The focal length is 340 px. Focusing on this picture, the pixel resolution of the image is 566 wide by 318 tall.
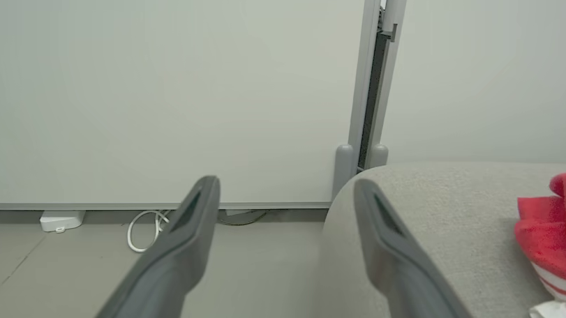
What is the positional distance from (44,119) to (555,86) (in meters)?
1.107

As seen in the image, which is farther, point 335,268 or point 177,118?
point 177,118

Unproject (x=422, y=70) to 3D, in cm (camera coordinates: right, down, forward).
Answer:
(28.7, -18.3, 69.6)

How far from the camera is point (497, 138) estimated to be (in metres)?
0.772

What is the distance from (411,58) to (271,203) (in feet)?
1.509

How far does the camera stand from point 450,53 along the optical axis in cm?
67.8

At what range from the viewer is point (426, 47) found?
0.674 metres

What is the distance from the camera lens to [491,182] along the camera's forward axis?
41.0 centimetres

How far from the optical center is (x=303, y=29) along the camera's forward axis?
65.7cm

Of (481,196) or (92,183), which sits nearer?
(481,196)

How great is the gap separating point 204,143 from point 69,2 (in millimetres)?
361

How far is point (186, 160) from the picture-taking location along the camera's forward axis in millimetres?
786

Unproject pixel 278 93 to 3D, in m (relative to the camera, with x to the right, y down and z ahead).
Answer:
(-0.009, -0.137, 0.715)

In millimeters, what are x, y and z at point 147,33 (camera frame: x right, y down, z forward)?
(-258, -238, 653)

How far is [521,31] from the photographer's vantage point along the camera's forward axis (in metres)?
0.656

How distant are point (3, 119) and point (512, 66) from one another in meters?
1.086

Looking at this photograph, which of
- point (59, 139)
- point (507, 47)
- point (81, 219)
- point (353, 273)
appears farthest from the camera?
point (81, 219)

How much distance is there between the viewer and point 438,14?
643 millimetres

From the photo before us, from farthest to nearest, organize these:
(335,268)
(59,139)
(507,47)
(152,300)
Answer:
1. (59,139)
2. (507,47)
3. (335,268)
4. (152,300)

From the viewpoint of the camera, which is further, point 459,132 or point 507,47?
point 459,132

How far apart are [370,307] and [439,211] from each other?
0.136 metres

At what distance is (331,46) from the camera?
67.2cm

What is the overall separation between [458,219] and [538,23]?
1.809 ft
